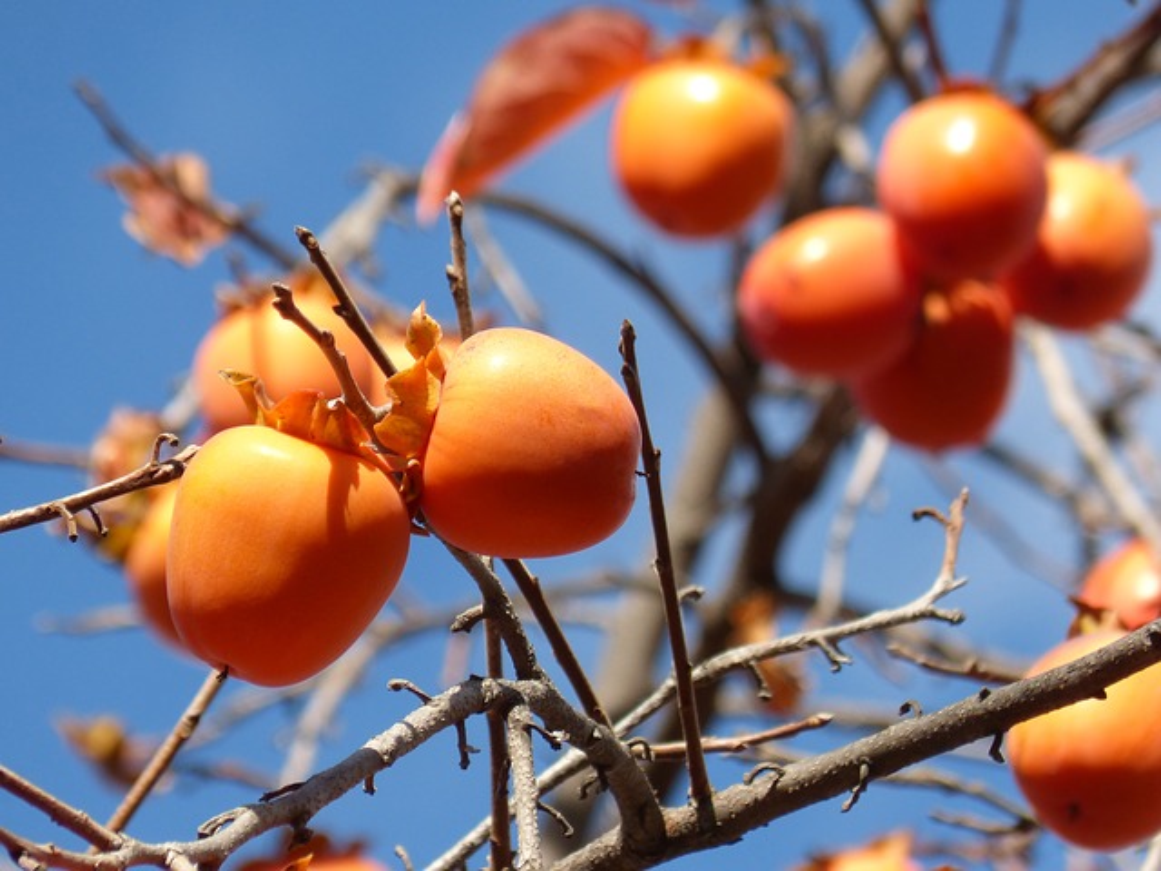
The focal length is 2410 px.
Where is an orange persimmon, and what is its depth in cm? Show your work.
Position in the image: (282, 545)
Endpoints: (238, 675), (329, 407)
Size in the image = √((329 - 238)² + (675 - 407)²) = 283 px
Actual size ≈ 7.5 cm
Distance from the camera = focal length × actual size / size in the image = 2410 × 7.5 / 283 = 63.9 cm
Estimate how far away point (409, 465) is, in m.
0.66
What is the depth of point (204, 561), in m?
0.63
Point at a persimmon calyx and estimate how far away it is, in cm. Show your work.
Position in the image: (414, 389)
Endpoints: (401, 456), (423, 305)
Size in the image = √((423 - 401)² + (456 - 305)²) = 153 px
Actual size ≈ 4.2 cm
Distance from the camera = focal length × actual size / size in the image = 2410 × 4.2 / 153 = 66.2 cm
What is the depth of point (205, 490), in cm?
63.4
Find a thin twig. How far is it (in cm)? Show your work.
Position in the image: (668, 587)
Endpoints: (624, 322), (708, 822)
Size in the image = √((708 - 624)² + (822 - 322)²) = 507 px
Actual size ≈ 13.4 cm
Distance from the camera = focal length × actual size / size in the image = 2410 × 13.4 / 507 = 63.7 cm
